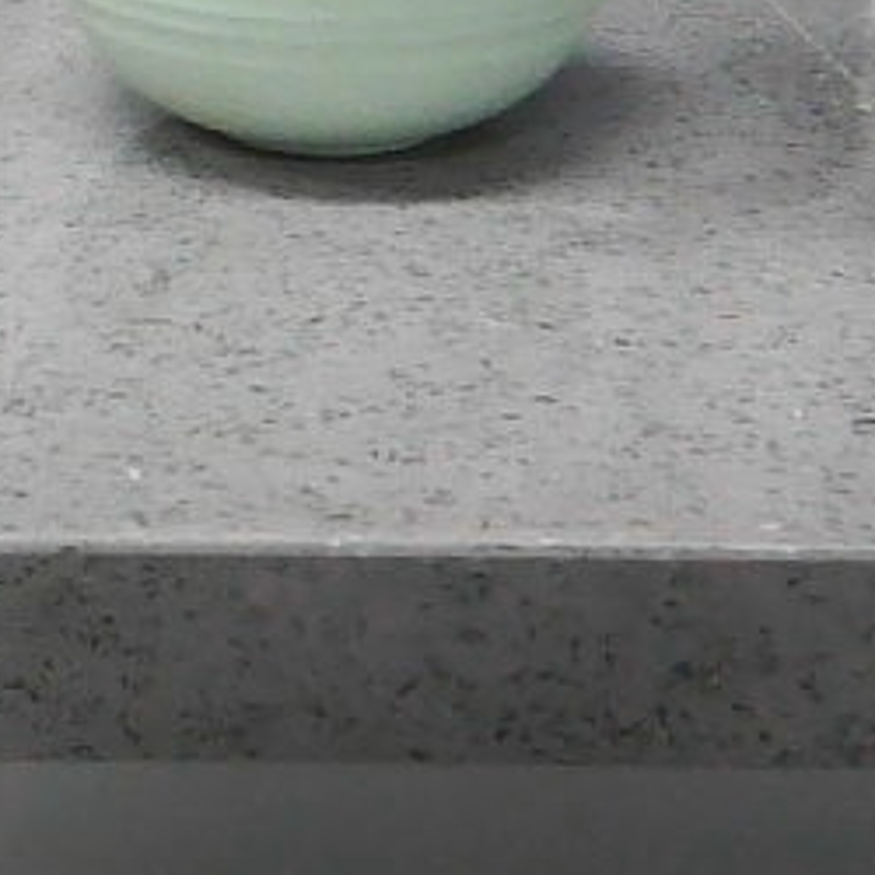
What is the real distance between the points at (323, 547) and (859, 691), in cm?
8.2
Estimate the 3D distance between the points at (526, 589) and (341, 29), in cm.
12.6
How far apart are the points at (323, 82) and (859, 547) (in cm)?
14.1
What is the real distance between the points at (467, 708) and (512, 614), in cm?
1.8
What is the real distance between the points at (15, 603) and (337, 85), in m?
0.136
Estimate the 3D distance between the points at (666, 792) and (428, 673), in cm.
6.2
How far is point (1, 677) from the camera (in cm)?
25.2
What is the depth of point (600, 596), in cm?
24.6
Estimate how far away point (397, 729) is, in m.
0.255
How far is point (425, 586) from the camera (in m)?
0.245
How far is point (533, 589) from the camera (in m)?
0.245
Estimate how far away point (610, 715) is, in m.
0.254
